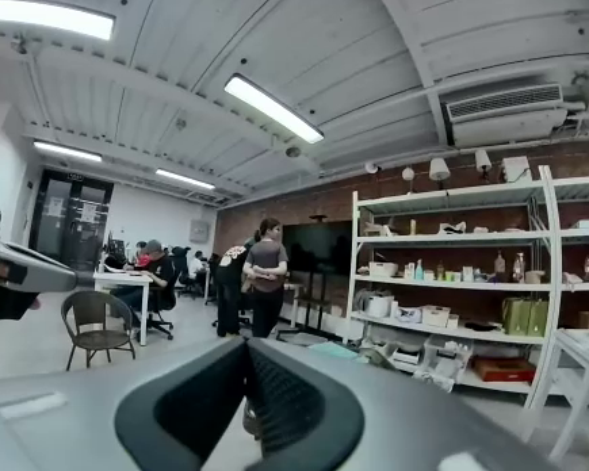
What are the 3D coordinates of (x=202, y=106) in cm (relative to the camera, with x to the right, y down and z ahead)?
(-98.7, -150.5, 194.5)

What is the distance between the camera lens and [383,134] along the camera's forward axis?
8.801ft

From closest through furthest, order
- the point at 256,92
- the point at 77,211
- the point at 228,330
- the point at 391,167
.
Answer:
1. the point at 256,92
2. the point at 228,330
3. the point at 391,167
4. the point at 77,211

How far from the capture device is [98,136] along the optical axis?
2.281 m

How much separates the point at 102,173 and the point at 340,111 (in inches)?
200.69

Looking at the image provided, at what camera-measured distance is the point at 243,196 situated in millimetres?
5099

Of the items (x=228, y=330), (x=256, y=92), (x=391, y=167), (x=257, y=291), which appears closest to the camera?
(x=256, y=92)

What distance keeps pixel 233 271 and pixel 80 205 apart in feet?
15.369

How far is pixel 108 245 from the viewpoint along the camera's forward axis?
7.775 ft

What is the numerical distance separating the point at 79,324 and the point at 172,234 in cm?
446.1

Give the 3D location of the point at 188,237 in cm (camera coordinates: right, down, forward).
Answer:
(-298.1, 5.4, 527.4)

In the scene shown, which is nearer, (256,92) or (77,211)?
(256,92)

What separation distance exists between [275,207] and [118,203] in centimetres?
403.6

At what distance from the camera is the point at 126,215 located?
408.0 cm

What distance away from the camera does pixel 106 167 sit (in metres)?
3.066

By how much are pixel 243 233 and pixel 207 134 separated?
2681 mm

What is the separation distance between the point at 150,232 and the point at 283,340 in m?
4.373

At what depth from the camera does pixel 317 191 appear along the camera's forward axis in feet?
12.043

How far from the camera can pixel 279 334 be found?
2762 millimetres

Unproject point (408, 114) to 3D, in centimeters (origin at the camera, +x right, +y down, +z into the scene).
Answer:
(142.2, -142.5, 220.3)

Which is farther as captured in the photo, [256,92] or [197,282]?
[197,282]

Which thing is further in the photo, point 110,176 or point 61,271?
point 110,176

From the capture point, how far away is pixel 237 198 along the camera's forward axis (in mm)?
5230
